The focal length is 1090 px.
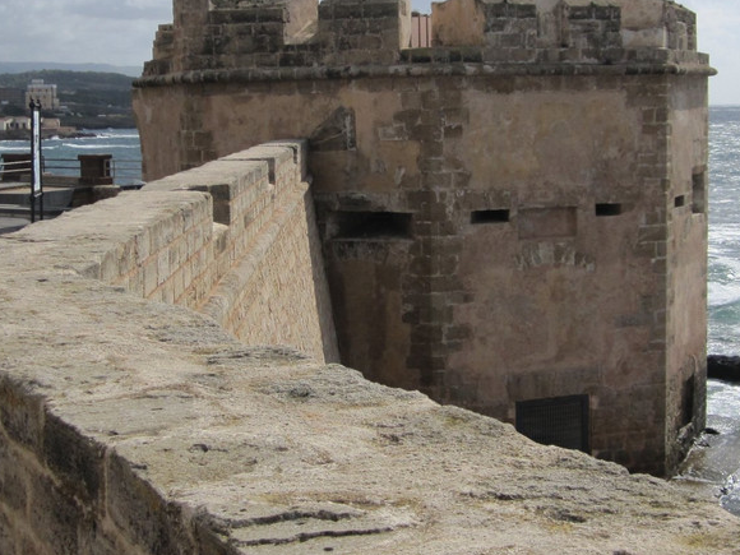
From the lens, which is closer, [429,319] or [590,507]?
[590,507]

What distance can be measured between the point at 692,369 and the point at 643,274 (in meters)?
1.87

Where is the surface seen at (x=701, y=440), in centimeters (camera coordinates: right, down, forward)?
(380, 187, 1264)

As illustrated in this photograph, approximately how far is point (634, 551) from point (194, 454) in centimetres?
90

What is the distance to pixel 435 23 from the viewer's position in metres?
9.64

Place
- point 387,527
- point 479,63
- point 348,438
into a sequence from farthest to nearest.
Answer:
point 479,63 > point 348,438 > point 387,527

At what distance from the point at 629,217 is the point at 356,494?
798cm

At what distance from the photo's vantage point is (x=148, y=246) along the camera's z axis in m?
4.70

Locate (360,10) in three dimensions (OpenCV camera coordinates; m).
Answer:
(-0.08, -2.27, 9.18)

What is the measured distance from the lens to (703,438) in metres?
13.6

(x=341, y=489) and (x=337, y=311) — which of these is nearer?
(x=341, y=489)

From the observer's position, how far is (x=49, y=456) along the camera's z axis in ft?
8.39

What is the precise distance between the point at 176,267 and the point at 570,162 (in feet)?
16.9

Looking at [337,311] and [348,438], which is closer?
[348,438]

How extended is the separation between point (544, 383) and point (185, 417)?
7.67m

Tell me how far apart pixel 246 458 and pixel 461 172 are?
7150 millimetres

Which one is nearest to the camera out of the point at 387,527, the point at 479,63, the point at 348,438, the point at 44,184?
the point at 387,527

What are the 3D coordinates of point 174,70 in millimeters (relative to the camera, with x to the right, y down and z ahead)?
(-1842, -1945, 10192)

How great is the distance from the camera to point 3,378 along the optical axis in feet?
9.15

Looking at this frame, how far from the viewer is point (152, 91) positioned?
34.6ft

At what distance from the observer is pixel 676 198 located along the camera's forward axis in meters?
10.1

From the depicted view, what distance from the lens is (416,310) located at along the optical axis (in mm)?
9505

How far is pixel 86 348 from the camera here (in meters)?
3.10
